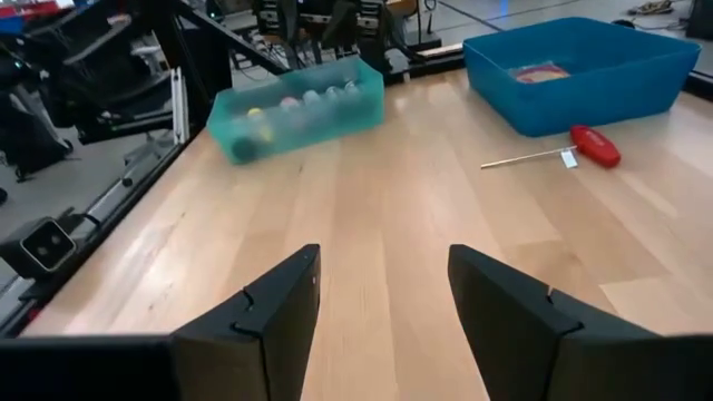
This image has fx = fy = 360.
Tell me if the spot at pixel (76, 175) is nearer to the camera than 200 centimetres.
No
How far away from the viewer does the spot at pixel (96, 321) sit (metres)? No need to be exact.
0.31 metres
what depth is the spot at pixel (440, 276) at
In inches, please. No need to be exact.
11 inches
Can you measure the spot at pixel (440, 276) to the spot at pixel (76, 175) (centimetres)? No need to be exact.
365 centimetres
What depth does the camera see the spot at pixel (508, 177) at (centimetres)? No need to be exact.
36 centimetres
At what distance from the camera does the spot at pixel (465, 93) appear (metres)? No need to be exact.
0.58 metres
